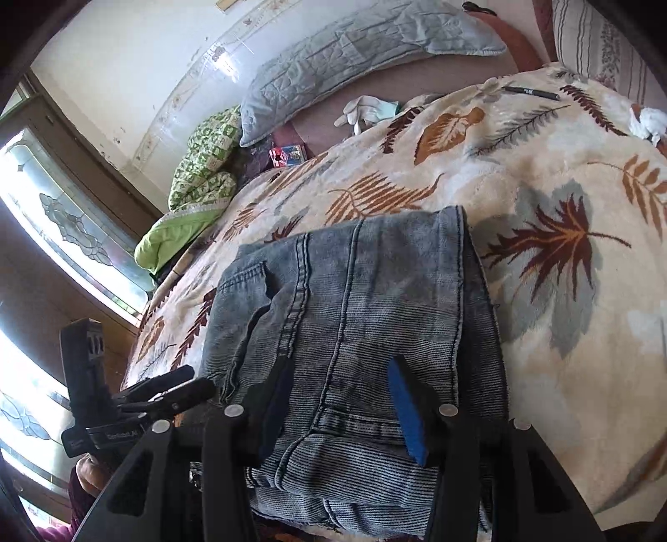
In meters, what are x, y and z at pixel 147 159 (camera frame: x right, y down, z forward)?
(-0.999, -0.707, 0.922)

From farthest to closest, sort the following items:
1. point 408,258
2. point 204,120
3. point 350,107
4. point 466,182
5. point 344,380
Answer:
1. point 204,120
2. point 350,107
3. point 466,182
4. point 408,258
5. point 344,380

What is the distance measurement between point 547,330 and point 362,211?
0.238 m

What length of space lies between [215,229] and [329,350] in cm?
68.2

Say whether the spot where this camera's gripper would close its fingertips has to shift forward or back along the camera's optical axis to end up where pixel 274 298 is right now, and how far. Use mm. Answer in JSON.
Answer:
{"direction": "forward", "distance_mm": 58}

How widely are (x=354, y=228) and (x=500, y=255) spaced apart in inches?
4.00

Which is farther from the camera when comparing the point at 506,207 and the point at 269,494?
the point at 506,207

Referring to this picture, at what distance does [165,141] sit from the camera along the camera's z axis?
0.851 meters

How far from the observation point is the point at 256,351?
0.533 feet

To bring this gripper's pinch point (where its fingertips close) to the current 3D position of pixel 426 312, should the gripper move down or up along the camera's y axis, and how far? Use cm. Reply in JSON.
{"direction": "up", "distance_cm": 2.7}

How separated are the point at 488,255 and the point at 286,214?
35.2 centimetres

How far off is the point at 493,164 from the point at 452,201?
0.057m

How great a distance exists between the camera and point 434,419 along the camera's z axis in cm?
7.3

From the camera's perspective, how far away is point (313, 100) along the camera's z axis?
476 mm

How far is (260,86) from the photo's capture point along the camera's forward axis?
0.446 meters

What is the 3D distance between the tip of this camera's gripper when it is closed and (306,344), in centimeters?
2.7

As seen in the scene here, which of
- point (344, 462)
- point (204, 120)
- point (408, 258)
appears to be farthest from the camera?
point (204, 120)

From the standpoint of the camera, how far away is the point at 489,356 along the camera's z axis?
113 mm

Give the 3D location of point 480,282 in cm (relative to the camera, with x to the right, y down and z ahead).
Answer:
(8.6, -0.8, 13.8)

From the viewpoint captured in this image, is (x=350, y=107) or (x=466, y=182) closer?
(x=466, y=182)

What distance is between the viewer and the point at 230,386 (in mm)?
166

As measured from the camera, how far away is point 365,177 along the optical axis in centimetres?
34.7

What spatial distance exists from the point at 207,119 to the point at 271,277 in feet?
3.112

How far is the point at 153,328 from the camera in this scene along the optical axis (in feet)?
1.726

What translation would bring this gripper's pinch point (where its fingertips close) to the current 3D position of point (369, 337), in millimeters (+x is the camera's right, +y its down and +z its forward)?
(15, -14, 5)

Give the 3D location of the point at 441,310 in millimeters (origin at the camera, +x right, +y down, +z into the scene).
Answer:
(56, 8, 131)
